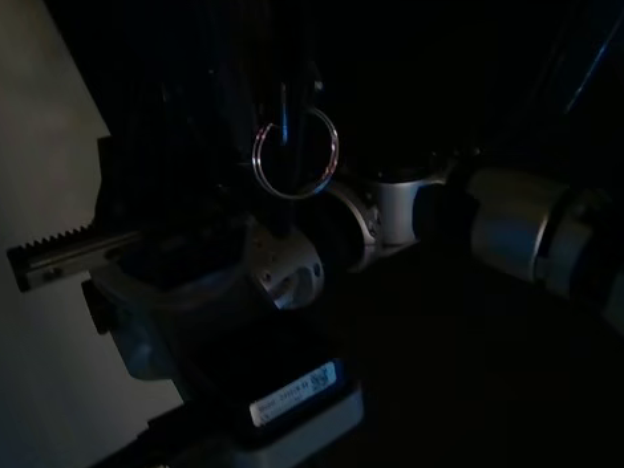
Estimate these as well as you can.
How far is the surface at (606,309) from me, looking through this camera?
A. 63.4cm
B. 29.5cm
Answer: B
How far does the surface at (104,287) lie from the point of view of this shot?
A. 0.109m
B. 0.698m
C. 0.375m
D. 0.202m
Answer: D
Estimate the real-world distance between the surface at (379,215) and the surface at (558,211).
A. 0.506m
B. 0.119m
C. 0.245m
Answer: B
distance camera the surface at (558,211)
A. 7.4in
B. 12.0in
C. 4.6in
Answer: B
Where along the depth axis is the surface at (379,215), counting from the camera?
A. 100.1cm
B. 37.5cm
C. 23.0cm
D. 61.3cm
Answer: B
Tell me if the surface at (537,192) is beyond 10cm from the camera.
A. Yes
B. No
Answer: A
